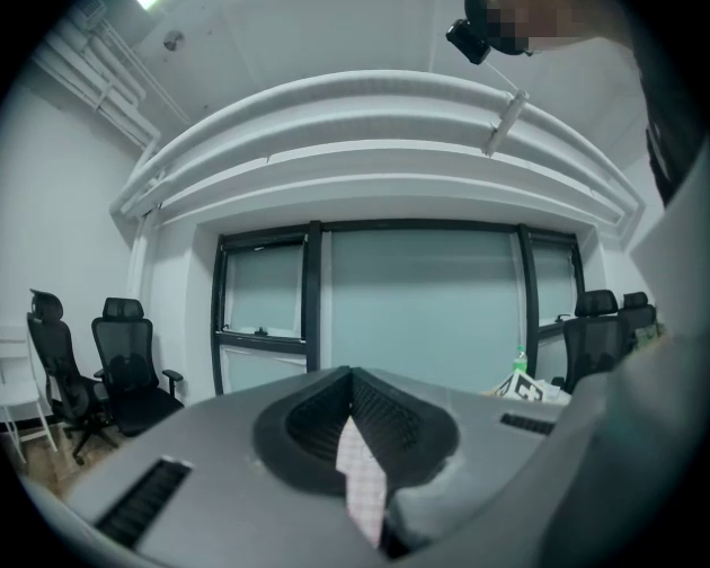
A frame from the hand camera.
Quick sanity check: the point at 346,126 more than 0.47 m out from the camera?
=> Yes.
